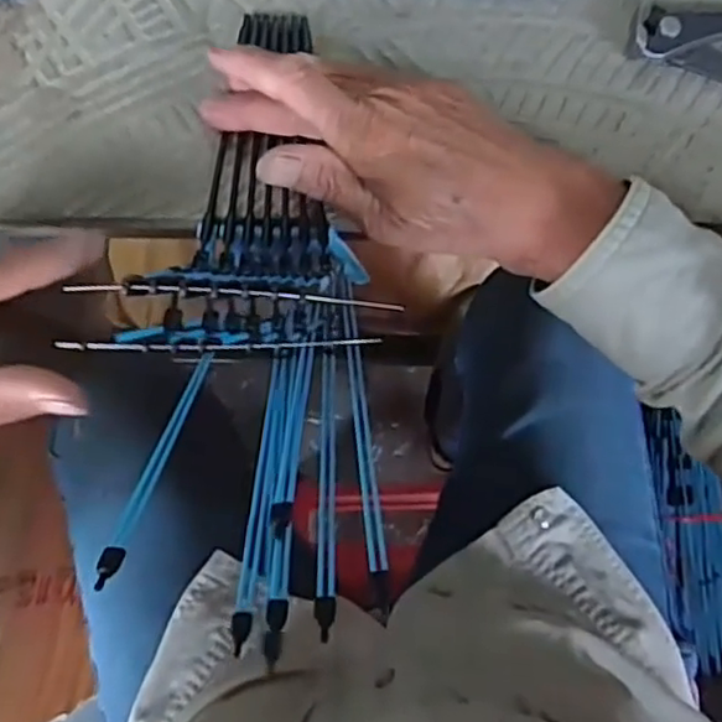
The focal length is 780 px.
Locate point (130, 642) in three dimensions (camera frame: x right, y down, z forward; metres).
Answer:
(-0.148, 0.181, 0.526)

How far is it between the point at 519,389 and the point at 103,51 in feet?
1.098

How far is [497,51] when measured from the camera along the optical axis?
1.144ft

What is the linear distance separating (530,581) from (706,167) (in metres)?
0.272

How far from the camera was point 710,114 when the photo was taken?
346 millimetres

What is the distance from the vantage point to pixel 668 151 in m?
0.344

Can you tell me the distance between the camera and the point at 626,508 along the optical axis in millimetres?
526

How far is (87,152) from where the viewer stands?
1.137ft

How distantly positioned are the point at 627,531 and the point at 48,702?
2.279 feet

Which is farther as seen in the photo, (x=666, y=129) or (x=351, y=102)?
(x=666, y=129)

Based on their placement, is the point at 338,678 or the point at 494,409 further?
the point at 494,409

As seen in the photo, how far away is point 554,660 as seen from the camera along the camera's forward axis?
41.0 centimetres

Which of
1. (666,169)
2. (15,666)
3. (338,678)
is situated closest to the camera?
(666,169)

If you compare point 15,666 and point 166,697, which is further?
point 15,666

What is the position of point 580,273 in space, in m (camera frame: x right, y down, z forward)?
(0.084, -0.034, 0.294)

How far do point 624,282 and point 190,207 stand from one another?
0.187 metres

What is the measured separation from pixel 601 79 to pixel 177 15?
0.654ft

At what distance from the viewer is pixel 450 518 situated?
0.560 meters

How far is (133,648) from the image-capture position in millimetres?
525

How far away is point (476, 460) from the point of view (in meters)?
0.555

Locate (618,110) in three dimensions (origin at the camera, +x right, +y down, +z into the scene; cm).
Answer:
(11.9, -11.6, 34.8)

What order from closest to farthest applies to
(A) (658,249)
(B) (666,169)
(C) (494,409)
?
(A) (658,249), (B) (666,169), (C) (494,409)

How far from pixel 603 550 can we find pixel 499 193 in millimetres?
287
